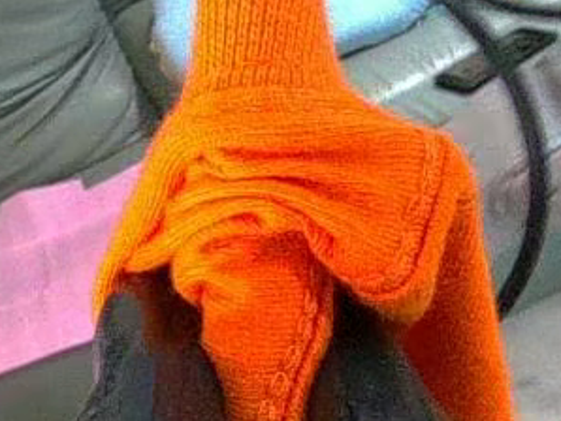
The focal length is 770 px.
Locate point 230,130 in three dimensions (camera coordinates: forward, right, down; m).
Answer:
(0.080, -0.005, -0.008)

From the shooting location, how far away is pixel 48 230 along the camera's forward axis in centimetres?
110.2

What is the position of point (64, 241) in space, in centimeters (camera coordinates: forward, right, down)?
(105.7, -31.0, 4.4)

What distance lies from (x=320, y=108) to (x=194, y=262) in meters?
0.021

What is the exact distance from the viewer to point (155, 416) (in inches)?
2.44

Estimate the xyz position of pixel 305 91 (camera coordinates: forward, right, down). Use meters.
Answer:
(0.084, 0.002, -0.013)

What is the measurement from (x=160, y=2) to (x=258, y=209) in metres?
1.297

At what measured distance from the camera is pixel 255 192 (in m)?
0.076

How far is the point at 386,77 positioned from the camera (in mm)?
1183

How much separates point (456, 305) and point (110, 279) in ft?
0.129

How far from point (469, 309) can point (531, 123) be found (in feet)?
0.677

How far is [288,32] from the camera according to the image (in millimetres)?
89

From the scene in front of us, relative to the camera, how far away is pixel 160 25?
1.299m

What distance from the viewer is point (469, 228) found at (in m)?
0.083

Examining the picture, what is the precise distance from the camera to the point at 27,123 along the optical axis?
128.4 centimetres

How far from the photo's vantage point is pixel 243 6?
0.297ft

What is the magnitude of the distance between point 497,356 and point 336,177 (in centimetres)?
3.5
